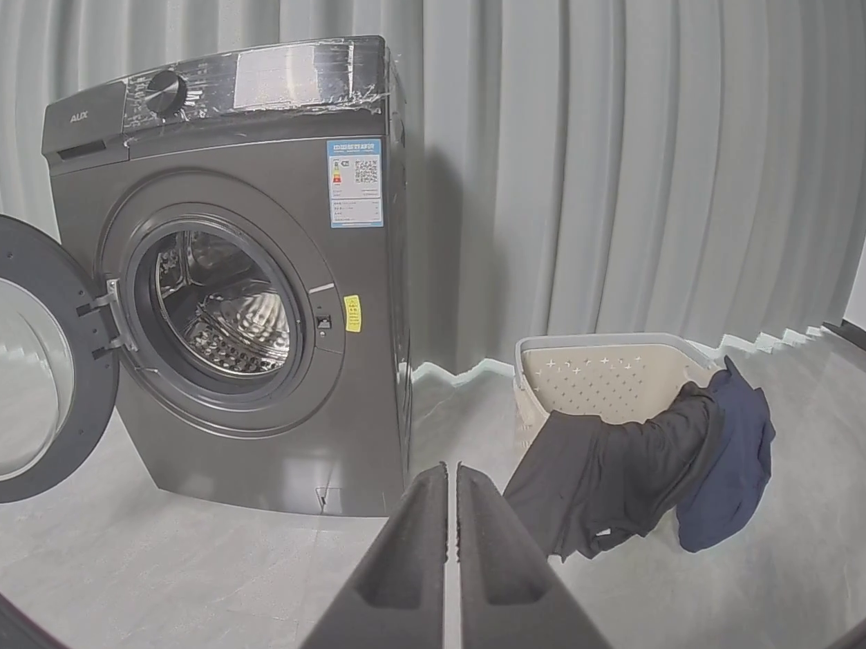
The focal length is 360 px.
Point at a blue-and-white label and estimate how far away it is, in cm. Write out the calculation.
Pixel: (354, 160)
Edges: (353, 139), (356, 226)
Apparent size = sqrt((356 - 353)**2 + (226 - 139)**2) = 87 px
Real size ~ 11.1 cm
Distance from the camera = focal length * real size / apparent size = 360 * 11.1 / 87 = 45.9 cm
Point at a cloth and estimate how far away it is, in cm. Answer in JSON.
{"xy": [589, 485], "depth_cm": 45.2}
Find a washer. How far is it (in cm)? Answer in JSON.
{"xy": [225, 282], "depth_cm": 79.3}
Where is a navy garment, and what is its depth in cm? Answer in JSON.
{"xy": [728, 496], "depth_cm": 45.2}
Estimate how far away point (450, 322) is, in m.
1.11
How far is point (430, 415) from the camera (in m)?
1.00
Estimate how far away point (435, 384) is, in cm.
114.8
